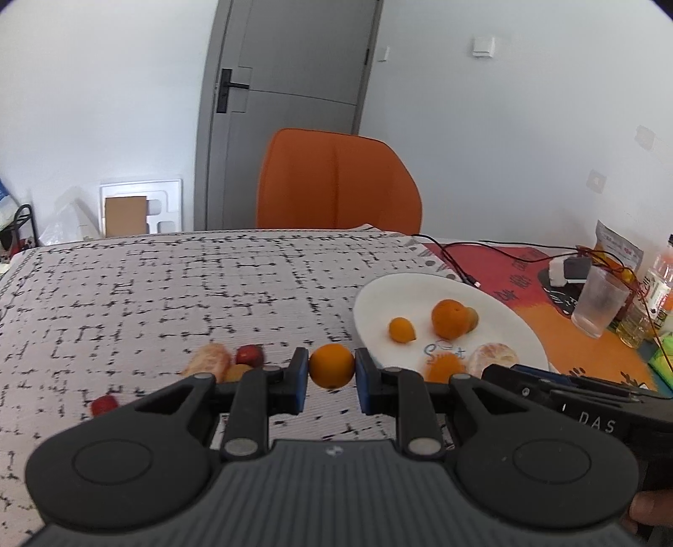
<question>Tap the small orange fruit at (400, 329) on its side nearest the red fruit at (251, 354). Does it scoot left or right as the camera sees it?</question>
<answer>Right</answer>
<question>Switching this landscape shot to portrait by rotating it 90 degrees to the right, is the red fruit at (251, 354) above or below the small orange fruit at (400, 329)?</question>
<answer>Above</answer>
